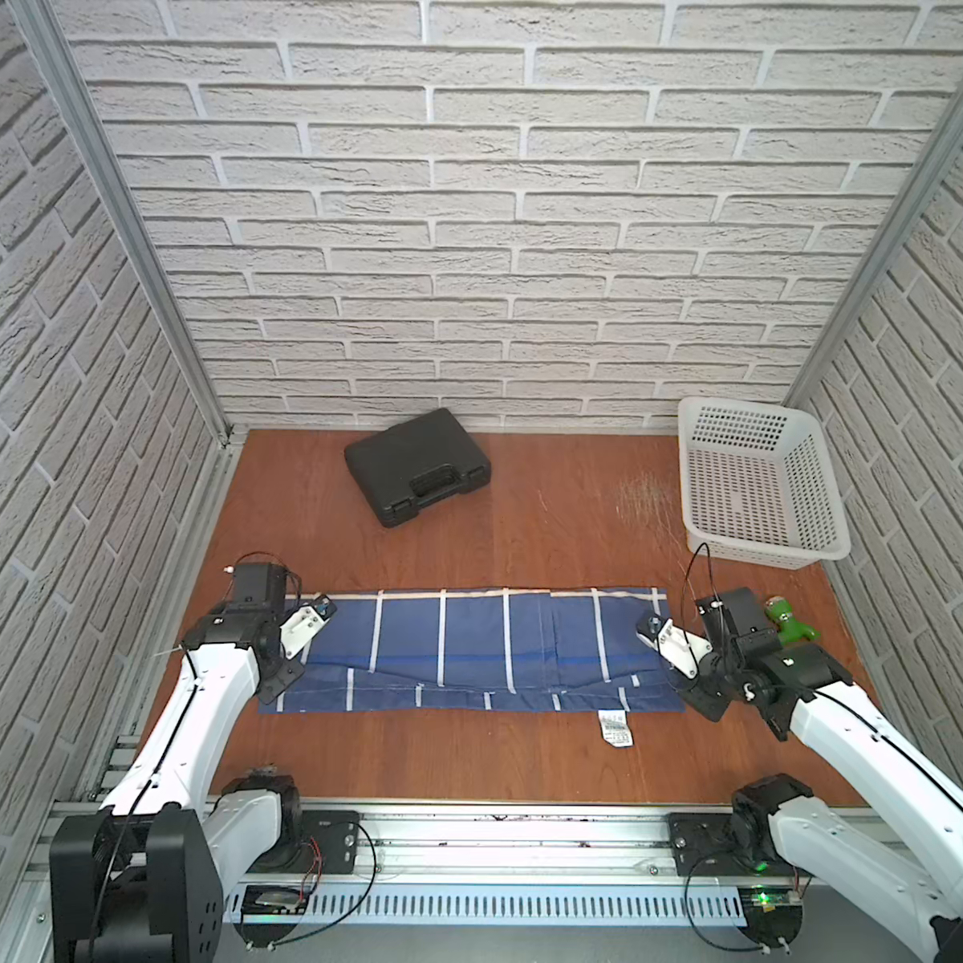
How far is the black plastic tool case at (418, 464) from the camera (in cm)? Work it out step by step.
Endpoints: (360, 490), (475, 439)
Physical span ≈ 24.8 cm
Span in the image = √((475 − 360)² + (490 − 439)²) = 126 px
Focal length ≈ 580 px
Depth = focal length × physical span / span in the image = 580 × 24.8 / 126 = 114.2 cm
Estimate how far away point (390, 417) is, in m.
1.246
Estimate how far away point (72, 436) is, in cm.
79.9
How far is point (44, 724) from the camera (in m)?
0.758
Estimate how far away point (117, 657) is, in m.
0.919
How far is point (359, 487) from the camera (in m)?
1.122
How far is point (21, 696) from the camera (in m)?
0.715
